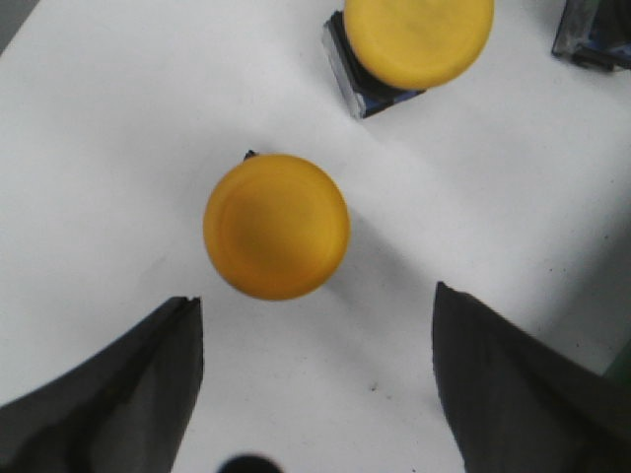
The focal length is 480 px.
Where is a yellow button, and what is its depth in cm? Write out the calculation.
Pixel: (277, 222)
Edge pixels: (203, 227), (349, 227)
Size in pixels = 349 - 203 = 146 px
Physical size ≈ 3.8 cm
Depth = focal length × physical size / size in pixels = 480 × 3.8 / 146 = 12.5 cm
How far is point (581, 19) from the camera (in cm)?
18.8
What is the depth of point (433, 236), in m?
0.208
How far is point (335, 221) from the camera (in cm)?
12.7
